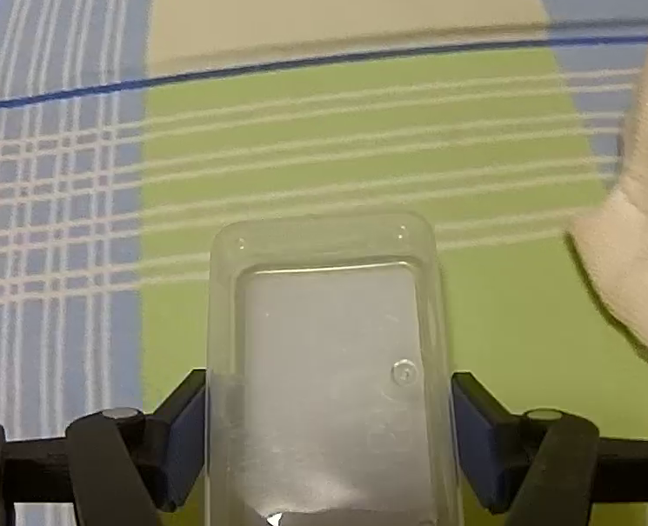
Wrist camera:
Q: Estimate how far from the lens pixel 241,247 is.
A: 17.8 cm
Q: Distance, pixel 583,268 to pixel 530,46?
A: 8.3 cm
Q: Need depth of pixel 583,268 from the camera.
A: 18.1 cm
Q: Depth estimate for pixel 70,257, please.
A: 18.8 cm
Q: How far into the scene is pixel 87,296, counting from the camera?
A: 18.3 cm
